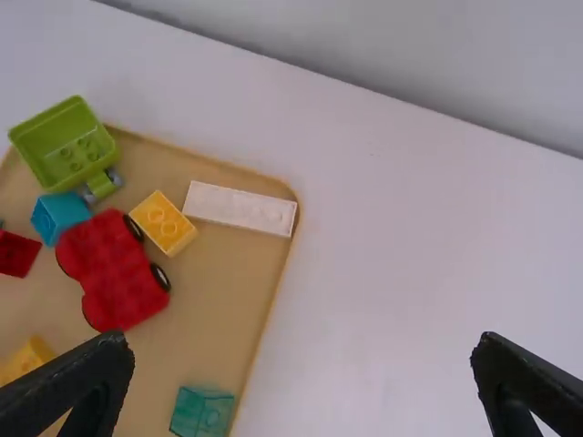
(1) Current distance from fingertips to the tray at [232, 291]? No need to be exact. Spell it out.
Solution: Twenty-two centimetres.
